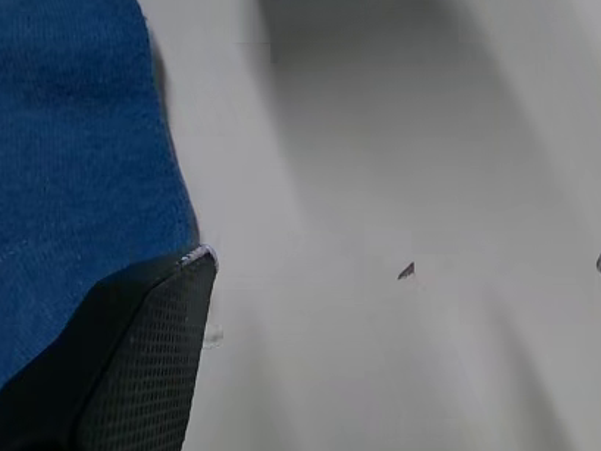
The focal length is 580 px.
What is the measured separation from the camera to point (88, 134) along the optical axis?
17.5cm

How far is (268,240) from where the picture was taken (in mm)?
176

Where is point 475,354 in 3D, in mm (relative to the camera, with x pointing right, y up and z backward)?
(53, -39, -171)

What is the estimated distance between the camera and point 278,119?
0.192m

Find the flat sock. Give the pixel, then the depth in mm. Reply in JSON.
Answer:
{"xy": [19, 135], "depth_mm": 170}

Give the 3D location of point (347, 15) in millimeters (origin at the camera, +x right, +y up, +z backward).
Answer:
(17, 78, -210)

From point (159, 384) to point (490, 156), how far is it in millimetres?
151

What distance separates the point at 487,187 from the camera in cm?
19.1

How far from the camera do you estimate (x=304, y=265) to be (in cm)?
17.5

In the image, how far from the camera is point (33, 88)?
17.5cm

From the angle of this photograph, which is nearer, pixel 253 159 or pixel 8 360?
pixel 8 360

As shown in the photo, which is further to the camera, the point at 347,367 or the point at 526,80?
the point at 526,80

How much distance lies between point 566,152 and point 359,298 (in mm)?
97

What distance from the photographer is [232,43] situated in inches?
7.87

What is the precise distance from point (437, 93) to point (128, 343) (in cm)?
16.1

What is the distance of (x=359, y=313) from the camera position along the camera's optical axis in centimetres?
17.2

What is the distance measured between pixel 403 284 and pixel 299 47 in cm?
9.1
